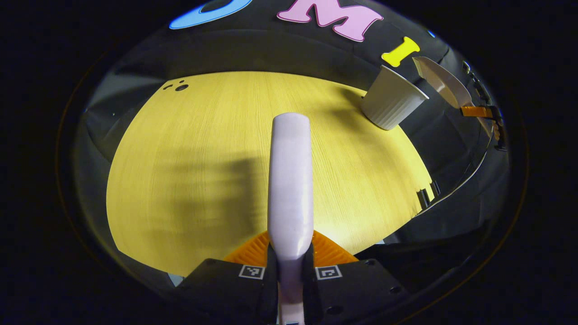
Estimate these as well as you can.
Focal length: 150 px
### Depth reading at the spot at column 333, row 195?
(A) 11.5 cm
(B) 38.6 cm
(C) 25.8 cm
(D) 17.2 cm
C

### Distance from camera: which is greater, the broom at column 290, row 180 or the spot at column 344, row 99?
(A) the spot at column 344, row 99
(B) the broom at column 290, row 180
A

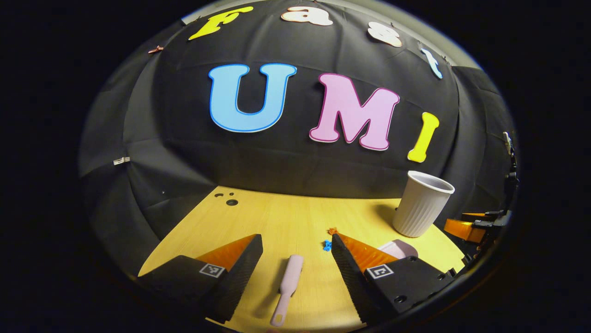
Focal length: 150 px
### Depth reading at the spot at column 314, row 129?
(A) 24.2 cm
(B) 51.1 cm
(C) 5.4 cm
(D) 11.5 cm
B

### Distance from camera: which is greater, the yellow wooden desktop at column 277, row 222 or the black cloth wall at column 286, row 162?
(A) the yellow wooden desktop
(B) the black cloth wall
B

